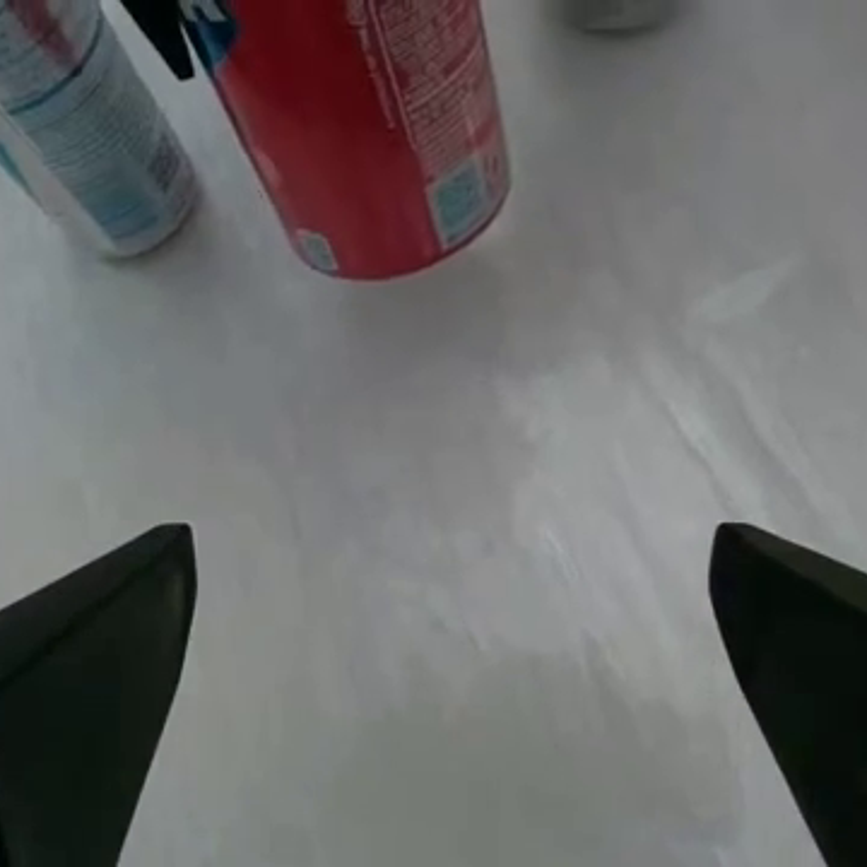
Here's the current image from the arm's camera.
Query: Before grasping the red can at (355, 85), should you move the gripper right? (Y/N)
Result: N
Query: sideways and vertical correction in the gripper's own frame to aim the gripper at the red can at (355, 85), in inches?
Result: left 0.7, then up 2.7
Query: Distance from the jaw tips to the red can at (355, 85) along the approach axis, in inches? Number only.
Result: 3.8
